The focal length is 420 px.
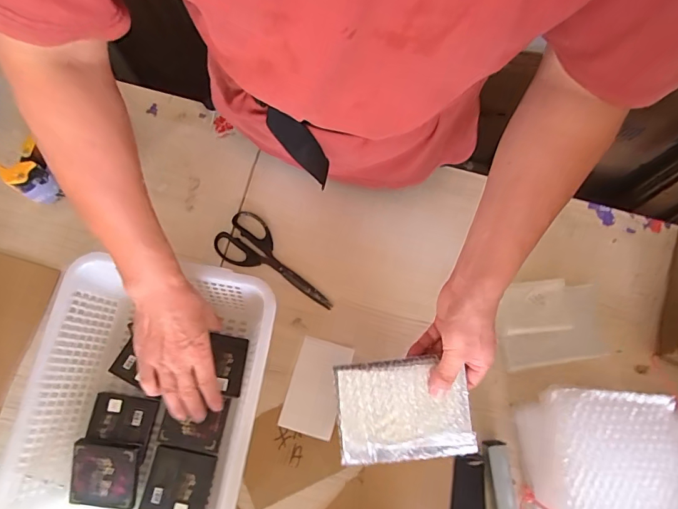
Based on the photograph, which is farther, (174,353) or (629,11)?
(174,353)

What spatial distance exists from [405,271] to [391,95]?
12.15 inches

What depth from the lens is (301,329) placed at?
24.72 inches

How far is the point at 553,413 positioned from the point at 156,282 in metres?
0.510

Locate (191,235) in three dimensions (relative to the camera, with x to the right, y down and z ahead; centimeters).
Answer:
(-22.7, -2.9, 64.5)

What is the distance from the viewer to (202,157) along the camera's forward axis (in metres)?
0.689

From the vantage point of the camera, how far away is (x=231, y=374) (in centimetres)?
56.7

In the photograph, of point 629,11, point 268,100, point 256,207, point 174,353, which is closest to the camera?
point 629,11

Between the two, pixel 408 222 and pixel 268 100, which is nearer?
pixel 268 100

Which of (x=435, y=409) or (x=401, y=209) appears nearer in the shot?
(x=435, y=409)

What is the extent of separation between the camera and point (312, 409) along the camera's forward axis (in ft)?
1.945

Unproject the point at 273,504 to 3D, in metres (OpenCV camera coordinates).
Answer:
(-0.087, 0.334, 0.555)

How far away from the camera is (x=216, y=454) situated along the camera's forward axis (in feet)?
1.833

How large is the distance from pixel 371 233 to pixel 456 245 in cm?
12.8

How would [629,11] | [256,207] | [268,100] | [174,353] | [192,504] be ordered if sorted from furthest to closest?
1. [256,207]
2. [192,504]
3. [174,353]
4. [268,100]
5. [629,11]

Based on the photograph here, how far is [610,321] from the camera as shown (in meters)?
0.656

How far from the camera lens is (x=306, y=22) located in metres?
0.286

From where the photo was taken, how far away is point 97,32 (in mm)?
320

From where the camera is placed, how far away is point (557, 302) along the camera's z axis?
25.39 inches

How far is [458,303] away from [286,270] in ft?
0.915

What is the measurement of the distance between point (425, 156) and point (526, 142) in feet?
0.492

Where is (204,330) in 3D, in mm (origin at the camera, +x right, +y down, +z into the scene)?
(-160, 90, 497)

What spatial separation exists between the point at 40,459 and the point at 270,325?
12.36 inches
